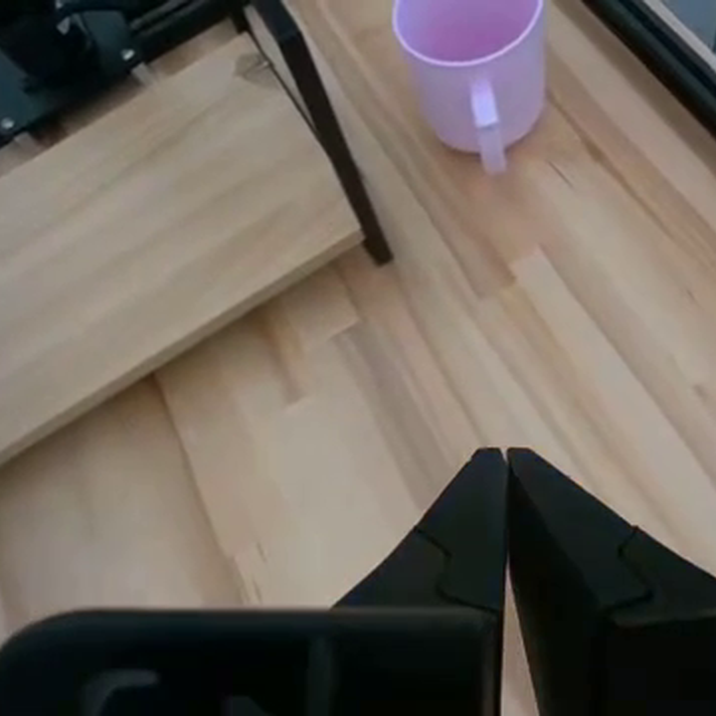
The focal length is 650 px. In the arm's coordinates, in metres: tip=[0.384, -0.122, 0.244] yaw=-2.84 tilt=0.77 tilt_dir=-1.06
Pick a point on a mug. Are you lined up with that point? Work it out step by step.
Mug: at (470, 40)
Going straight down, the gripper lands at: (562, 578)
Error right in the image ≈ -0.035 m
Error up in the image ≈ 0.315 m
Image right, in the arm's axes = (cos(yaw), sin(yaw)) = (cos(-2.84), sin(-2.84)) = (-0.955, -0.297)
Image up, in the arm's axes = (-sin(yaw), cos(yaw)) = (0.297, -0.955)
Move = error right · image right + error up · image up = -0.035 · (-0.955, -0.297) + 0.315 · (0.297, -0.955) = (0.127, -0.290) m
Target = tip + move = (0.384, -0.122) + (0.127, -0.290) = (0.511, -0.412) m
Distance to move = √(0.127² + (-0.290)²) = 0.317 m
Lined up (within 0.02 m)? 0.317 ≥ 0.02, so no
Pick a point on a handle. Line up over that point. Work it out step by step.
Handle: at (480, 92)
Going straight down, the gripper lands at: (562, 578)
Error right in the image ≈ -0.027 m
Error up in the image ≈ 0.253 m
Image right, in the arm's axes = (cos(yaw), sin(yaw)) = (cos(-2.84), sin(-2.84)) = (-0.955, -0.297)
Image up, in the arm's axes = (-sin(yaw), cos(yaw)) = (0.297, -0.955)
Move = error right · image right + error up · image up = -0.027 · (-0.955, -0.297) + 0.253 · (0.297, -0.955) = (0.101, -0.234) m
Target = tip + move = (0.384, -0.122) + (0.101, -0.234) = (0.485, -0.356) m
Distance to move = √(0.101² + (-0.234)²) = 0.255 m
Lined up before the move (within 0.02 m)? 0.255 ≥ 0.02, so no
